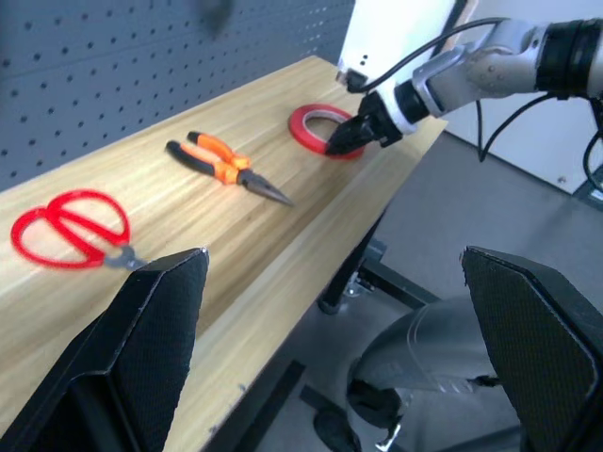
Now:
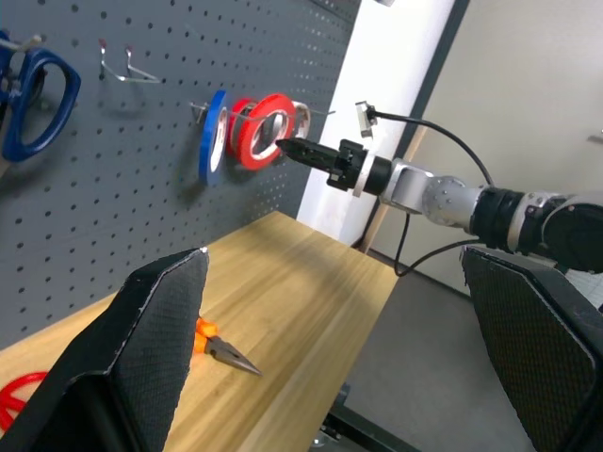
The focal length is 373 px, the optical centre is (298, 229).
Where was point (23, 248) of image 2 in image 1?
[41, 60]
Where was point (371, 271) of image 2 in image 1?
hidden
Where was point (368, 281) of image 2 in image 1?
hidden
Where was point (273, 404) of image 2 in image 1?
[304, 231]
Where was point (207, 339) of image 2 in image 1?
[239, 171]
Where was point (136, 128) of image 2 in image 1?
out of view
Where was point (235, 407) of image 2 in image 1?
[267, 230]
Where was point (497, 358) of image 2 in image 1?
on the gripper
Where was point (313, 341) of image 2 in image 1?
[347, 180]
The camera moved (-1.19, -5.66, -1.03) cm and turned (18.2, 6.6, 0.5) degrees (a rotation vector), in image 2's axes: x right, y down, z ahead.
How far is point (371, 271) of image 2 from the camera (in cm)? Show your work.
Match in image 1: hidden, so can't triangulate
Estimated depth: about 69.4 cm
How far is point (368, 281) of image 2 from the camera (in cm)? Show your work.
Match in image 1: hidden, so can't triangulate
Estimated depth: about 66.4 cm
